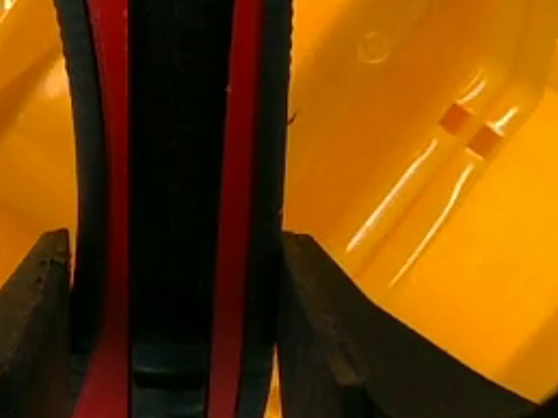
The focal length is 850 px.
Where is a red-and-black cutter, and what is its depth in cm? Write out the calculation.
Position in the image: (176, 35)
Endpoints: (65, 71), (288, 71)
Span in the image = 288 - 65 = 223 px
Real span ≈ 3.1 cm
Depth = focal length * real span / span in the image = 850 * 3.1 / 223 = 11.8 cm
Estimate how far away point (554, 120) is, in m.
0.29
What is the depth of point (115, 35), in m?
0.11
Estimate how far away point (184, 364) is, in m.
0.13
